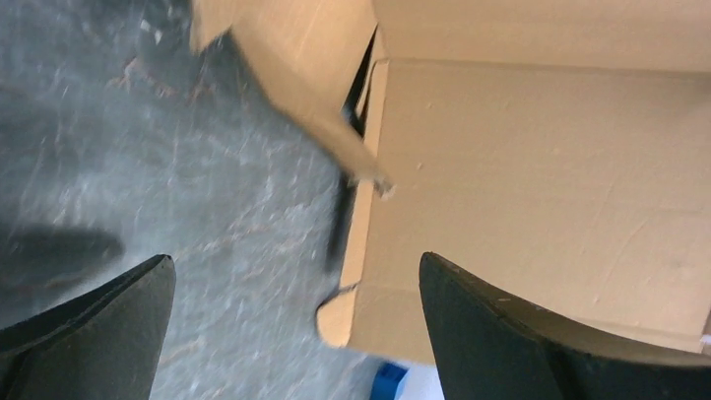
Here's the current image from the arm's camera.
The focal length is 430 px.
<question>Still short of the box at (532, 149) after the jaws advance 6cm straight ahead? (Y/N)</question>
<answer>Y.</answer>
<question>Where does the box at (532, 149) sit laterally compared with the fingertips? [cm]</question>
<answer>Right by 16.9cm.</answer>
